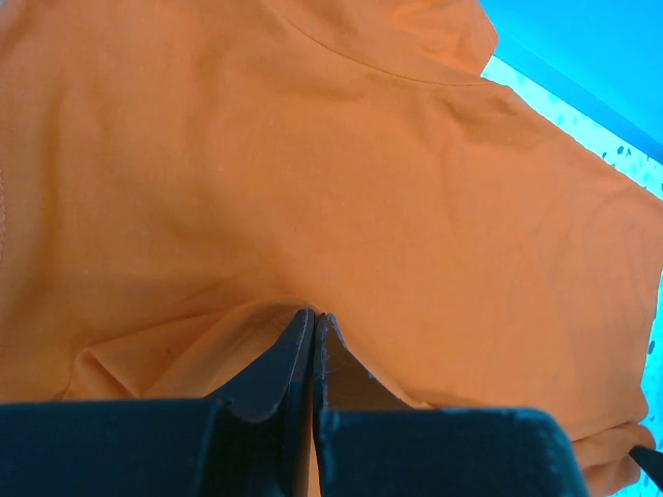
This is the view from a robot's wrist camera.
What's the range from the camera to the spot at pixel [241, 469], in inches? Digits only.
1.8
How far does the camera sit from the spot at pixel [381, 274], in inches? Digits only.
9.9
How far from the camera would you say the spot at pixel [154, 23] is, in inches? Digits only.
6.9
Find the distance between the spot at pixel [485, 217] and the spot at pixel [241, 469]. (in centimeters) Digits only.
28.5
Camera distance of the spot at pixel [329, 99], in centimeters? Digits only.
22.4
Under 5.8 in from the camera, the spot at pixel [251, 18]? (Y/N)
N
